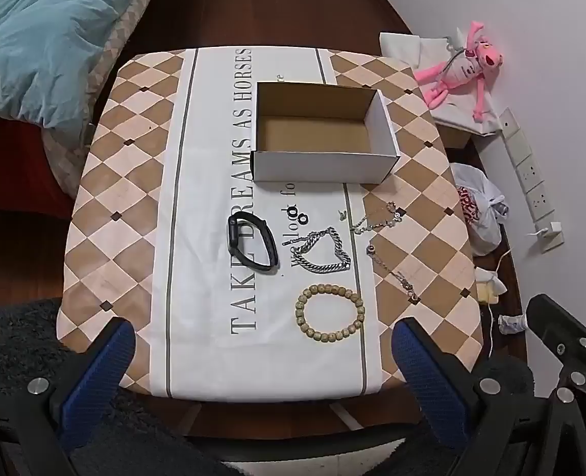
<question>Verify: the spot at (355, 275) has smaller depth from the camera than the pink plush toy at (466, 68).</question>
<answer>Yep</answer>
<question>Distance of the spot at (525, 247) relative to the pink plush toy at (466, 68)? Reply in plain English.</question>
<answer>58.1 centimetres or so.</answer>
<question>Could you estimate how far the spot at (232, 283) is from the camera? Reply in plain English.</question>
<answer>About 35.8 centimetres from the camera.</answer>
<question>How far does the camera sit from the spot at (318, 90)? Reply in plain English.</question>
<answer>40.2 centimetres or so.</answer>
<question>Estimate depth: the spot at (230, 350). Reply in plain English.</question>
<answer>Looks like 33.2 centimetres.</answer>
